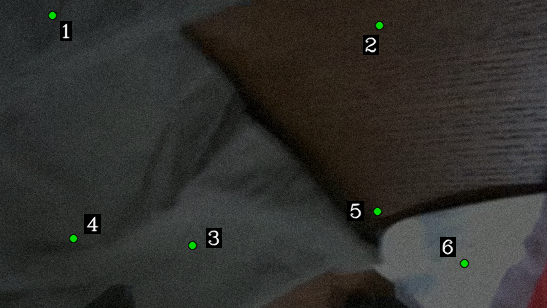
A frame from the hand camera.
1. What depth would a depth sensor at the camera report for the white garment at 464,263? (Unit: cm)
19.0
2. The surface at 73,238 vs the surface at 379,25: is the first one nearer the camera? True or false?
False
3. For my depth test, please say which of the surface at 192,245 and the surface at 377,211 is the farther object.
surface at 192,245
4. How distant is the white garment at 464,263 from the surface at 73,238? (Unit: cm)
17.4
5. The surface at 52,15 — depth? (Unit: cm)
15.9
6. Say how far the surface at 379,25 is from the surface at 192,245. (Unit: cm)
13.0
